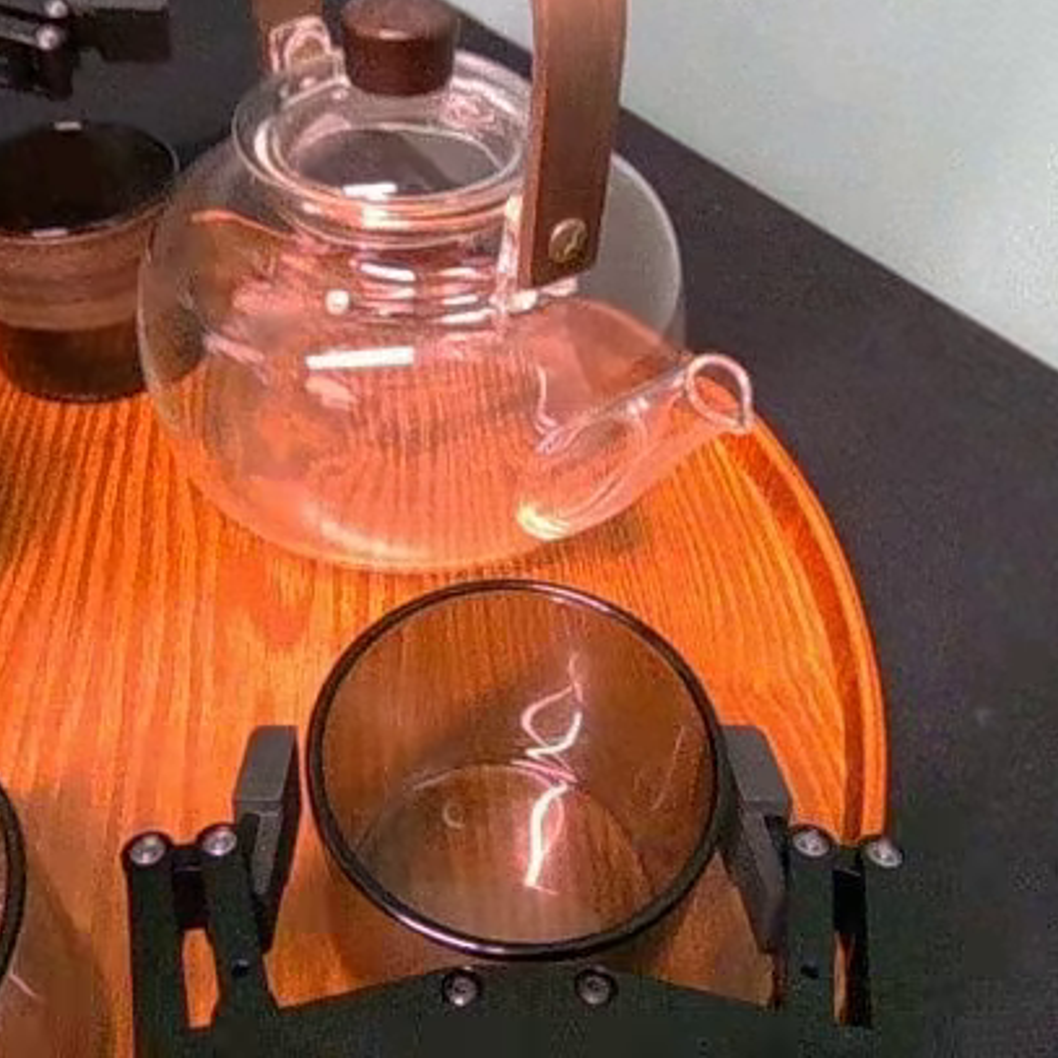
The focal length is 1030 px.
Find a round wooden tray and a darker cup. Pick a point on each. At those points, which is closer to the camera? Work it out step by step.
Round wooden tray: pixel (128, 630), depth: about 25.0 cm
Darker cup: pixel (97, 185), depth: about 32.7 cm
Compare the depths: 25.0 < 32.7
Closer: round wooden tray
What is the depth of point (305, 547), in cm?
25.2
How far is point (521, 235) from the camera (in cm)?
20.5
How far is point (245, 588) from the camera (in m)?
0.261
